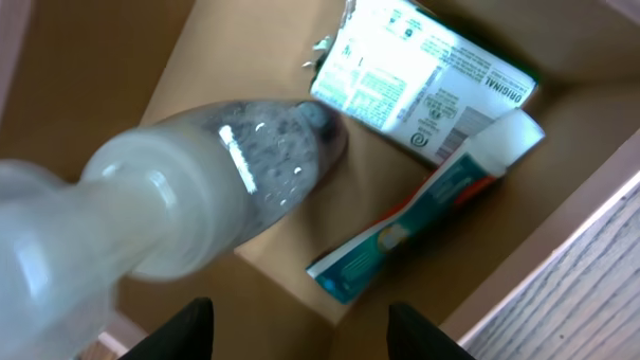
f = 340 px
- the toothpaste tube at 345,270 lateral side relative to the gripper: right
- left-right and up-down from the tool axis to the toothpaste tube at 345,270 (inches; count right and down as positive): [1, 2]
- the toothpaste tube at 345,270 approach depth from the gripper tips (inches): 4
